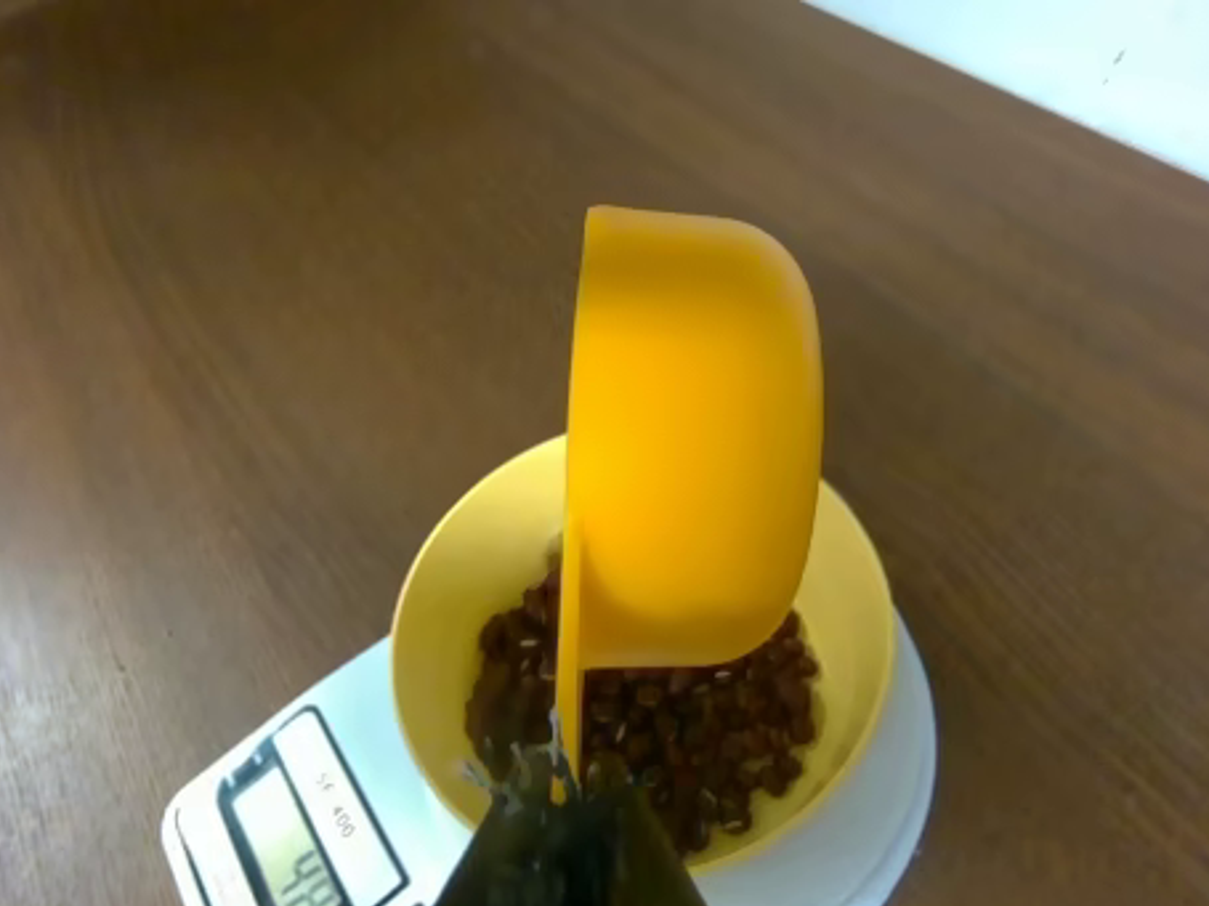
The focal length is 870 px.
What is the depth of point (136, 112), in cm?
57.8
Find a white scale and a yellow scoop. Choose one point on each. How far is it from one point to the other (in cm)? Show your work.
White scale: pixel (314, 838), depth ≈ 25.4 cm
Yellow scoop: pixel (692, 407), depth ≈ 10.7 cm
Gap in the image plane ≈ 14.8 cm
Depth gap = 25.4 − 10.7 = 14.7 cm
Straight-line distance = √(gap in the image plane² + depth gap²) = √(14.8² + 14.7²) = 20.9 cm
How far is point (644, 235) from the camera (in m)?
0.117
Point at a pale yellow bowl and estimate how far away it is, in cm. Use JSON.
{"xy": [479, 559], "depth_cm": 23.9}
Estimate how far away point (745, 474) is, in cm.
10.7
